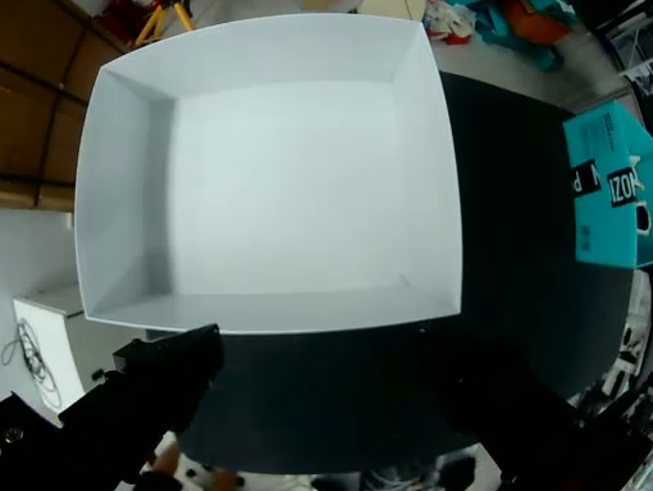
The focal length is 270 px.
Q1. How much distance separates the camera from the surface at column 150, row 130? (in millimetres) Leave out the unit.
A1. 321

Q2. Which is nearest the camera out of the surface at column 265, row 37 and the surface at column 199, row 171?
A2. surface at column 265, row 37

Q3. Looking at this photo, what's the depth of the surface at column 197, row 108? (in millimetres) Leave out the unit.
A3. 324

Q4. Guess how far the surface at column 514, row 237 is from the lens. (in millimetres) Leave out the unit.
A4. 358

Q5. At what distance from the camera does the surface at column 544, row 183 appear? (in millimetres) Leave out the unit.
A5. 357

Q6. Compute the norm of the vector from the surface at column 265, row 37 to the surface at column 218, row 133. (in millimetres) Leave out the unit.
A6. 153

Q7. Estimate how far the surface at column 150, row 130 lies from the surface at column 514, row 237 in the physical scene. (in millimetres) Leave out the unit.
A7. 592

